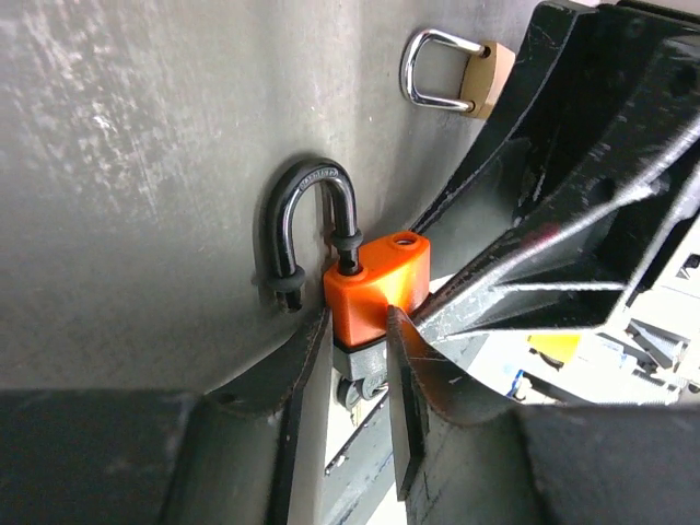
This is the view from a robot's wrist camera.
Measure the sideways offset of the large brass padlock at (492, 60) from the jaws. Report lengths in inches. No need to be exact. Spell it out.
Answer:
Right: two inches
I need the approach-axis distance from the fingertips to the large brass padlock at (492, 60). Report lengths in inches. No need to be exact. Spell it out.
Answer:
Four inches
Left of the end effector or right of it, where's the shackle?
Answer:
Left
